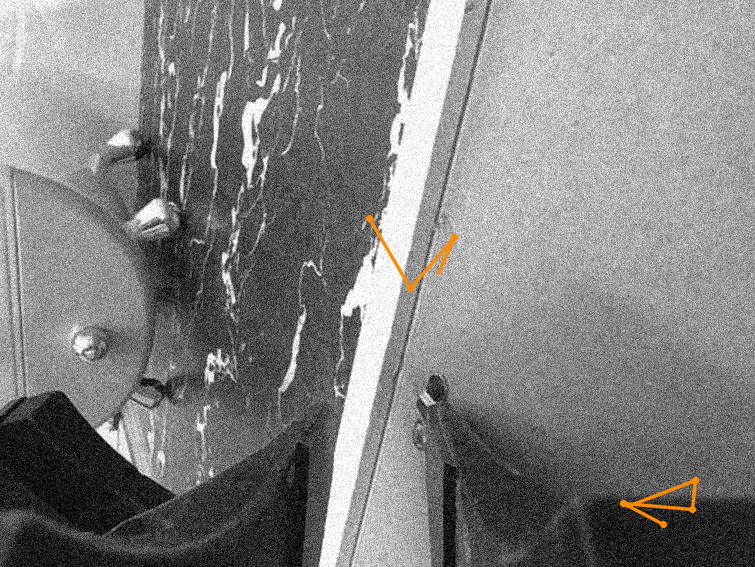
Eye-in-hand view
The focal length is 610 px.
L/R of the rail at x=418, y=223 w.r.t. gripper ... Right
